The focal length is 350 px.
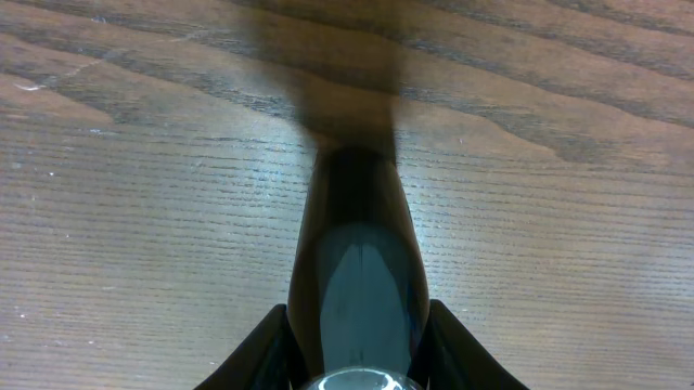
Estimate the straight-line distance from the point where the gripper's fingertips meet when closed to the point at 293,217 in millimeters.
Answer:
58

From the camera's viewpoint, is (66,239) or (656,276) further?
(656,276)

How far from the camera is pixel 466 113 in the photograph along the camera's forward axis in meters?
0.124

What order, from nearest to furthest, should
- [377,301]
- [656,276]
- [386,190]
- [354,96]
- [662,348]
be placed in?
1. [377,301]
2. [386,190]
3. [354,96]
4. [656,276]
5. [662,348]

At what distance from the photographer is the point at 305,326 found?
7.1 cm

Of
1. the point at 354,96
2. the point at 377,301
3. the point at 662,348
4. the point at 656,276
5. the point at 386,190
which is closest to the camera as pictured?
the point at 377,301

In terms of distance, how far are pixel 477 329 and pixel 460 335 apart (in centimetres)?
12.6

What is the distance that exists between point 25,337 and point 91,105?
13.6cm

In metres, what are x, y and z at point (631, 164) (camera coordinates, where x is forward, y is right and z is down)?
(0.137, 0.111, -0.012)

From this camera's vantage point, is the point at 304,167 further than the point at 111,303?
No

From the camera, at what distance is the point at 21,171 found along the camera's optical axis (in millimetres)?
129

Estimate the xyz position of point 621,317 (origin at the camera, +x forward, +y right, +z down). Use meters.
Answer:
(0.182, 0.142, 0.064)

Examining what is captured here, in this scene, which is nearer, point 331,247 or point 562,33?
point 331,247

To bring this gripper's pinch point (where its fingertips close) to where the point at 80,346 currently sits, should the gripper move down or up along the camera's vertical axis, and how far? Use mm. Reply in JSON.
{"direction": "down", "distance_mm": 43}

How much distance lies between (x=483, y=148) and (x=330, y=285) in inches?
3.48

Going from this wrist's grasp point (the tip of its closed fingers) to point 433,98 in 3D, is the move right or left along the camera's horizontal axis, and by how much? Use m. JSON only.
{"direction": "right", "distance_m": 0.030}

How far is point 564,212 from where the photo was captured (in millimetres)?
147

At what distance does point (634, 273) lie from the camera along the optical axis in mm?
167

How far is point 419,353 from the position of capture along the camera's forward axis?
0.236ft

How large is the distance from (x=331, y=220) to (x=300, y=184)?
56mm

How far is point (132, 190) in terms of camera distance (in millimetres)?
135

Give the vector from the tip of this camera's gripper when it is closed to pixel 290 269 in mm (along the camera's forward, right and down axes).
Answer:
(62, -26, -1)

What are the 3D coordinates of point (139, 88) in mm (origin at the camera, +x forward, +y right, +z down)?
(116, -70, -36)

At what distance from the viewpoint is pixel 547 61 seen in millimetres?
116

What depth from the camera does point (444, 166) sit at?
0.134m

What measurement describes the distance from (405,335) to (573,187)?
11.3 cm

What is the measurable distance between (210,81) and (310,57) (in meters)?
0.034
